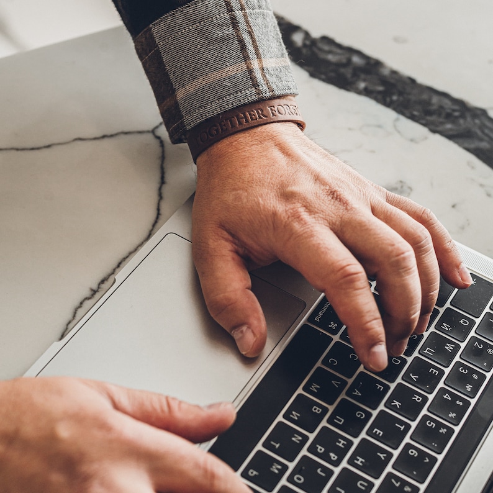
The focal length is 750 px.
Give the 3D distance separating the number key at (x=415, y=462) and the black keyboard key at (x=271, y=396). Report lengths in cm. Digits only.
7.6
Determine whether the number key at (x=415, y=462) is located at a distance greater than 27 cm from the camera. Yes or no?
Yes
Depth to the black keyboard key at (x=271, y=396), please. Report lengths in cm. Digits only.
37.9
How far away from the viewer does the engraved leather cuff at (x=241, y=122) sit in cm? Digits only.
44.5
how far is the spot at (x=244, y=342) from the spot at (x=13, y=166) in real life
Report lengths in cm. Digits only.
18.4
whats closer to the camera the spot at (x=256, y=260) or the spot at (x=352, y=111)
spot at (x=256, y=260)
